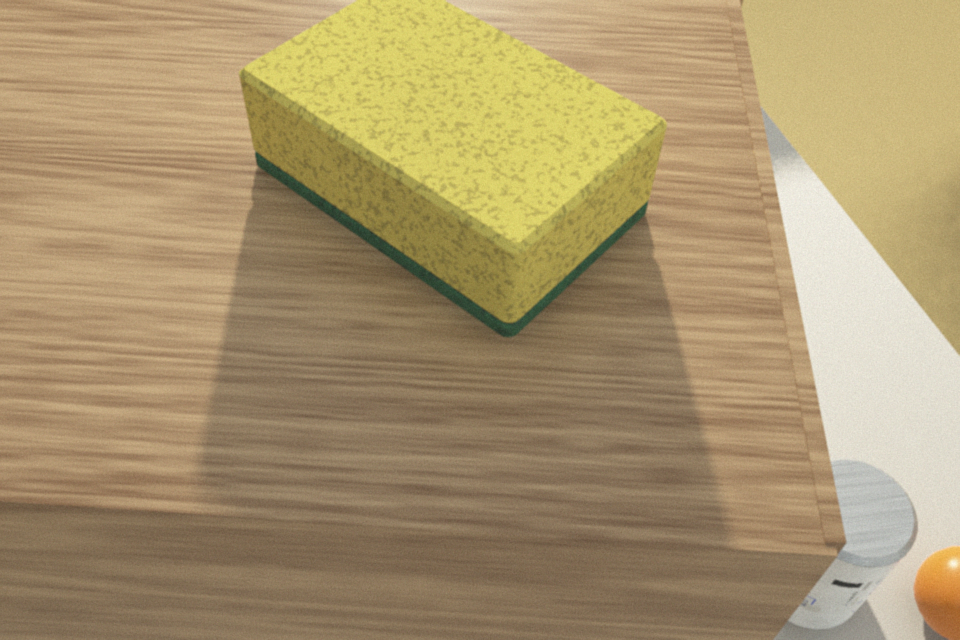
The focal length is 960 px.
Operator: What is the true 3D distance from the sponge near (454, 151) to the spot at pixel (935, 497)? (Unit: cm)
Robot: 59.4 centimetres
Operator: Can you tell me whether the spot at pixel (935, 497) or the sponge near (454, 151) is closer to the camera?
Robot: the sponge near (454, 151)
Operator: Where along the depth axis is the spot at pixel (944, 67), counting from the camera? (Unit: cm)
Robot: 230.4 centimetres
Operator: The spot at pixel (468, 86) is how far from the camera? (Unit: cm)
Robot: 28.9 centimetres
